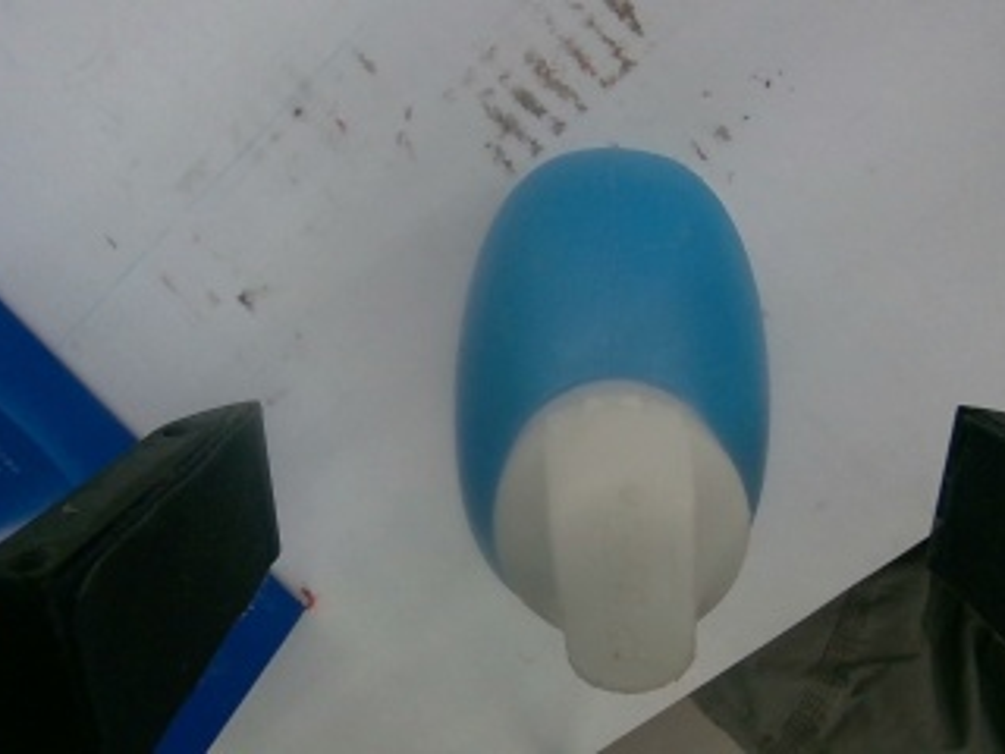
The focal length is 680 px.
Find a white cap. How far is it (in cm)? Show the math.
Pixel: (620, 510)
Opposite edges: (563, 629), (680, 403)
Apparent span = sqrt((680 - 563)**2 + (629 - 403)**2) = 254 px
True span ~ 3.1 cm
Distance = focal length * true span / apparent span = 680 * 3.1 / 254 = 8.3 cm
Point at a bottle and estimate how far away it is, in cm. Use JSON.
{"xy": [610, 362], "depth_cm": 9.0}
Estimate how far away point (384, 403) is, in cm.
28.1
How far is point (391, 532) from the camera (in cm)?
29.5
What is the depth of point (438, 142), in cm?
25.5
